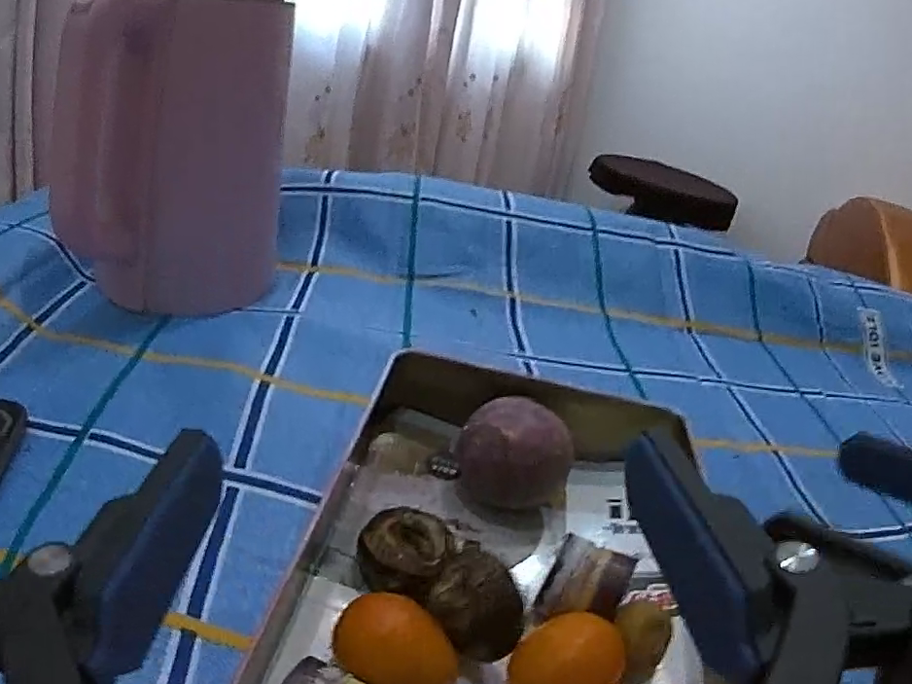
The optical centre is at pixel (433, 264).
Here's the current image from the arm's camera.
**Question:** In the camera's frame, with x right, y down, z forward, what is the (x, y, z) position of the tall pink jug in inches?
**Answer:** [-5.8, -3.1, 12.7]

